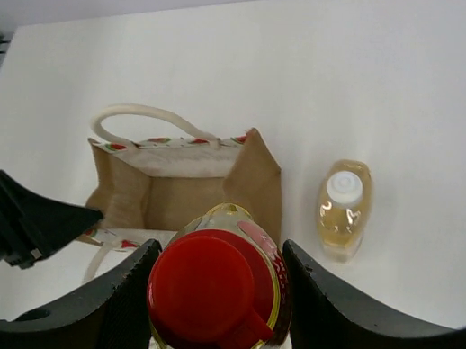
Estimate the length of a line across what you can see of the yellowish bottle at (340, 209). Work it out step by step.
Real span ≈ 4.9 cm
Opposite edges: (317, 207), (369, 213)
Span in pixels = √((369 - 317)² + (213 - 207)²) = 52 px
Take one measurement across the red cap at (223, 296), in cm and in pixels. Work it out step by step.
Real span ≈ 3.5 cm
Opposite edges: (147, 295), (271, 298)
Span in pixels = √((271 - 147)² + (298 - 295)²) = 124 px
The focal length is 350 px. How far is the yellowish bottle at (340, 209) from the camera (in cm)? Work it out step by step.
Distance = focal length · real span / span in pixels = 350 · 4.9 / 52 = 33.0 cm
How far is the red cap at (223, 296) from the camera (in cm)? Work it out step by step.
Distance = focal length · real span / span in pixels = 350 · 3.5 / 124 = 9.9 cm
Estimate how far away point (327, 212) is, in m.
0.332
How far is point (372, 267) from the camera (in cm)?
45.2
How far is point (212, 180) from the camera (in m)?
0.548
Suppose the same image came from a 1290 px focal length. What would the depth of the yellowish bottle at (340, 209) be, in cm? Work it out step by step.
Distance = focal length · real span / span in pixels = 1290 · 4.9 / 52 = 121.6 cm
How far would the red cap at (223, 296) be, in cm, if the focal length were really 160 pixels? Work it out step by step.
Distance = focal length · real span / span in pixels = 160 · 3.5 / 124 = 4.5 cm
